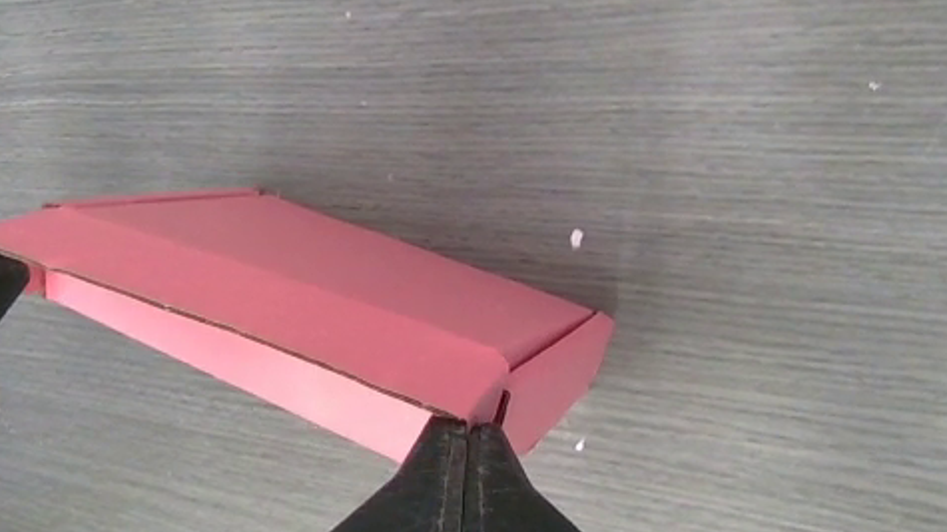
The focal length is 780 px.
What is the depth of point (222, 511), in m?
0.301
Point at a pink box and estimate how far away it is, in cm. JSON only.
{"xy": [337, 321], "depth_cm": 16.7}
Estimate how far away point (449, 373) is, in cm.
15.5
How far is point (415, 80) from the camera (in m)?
0.228
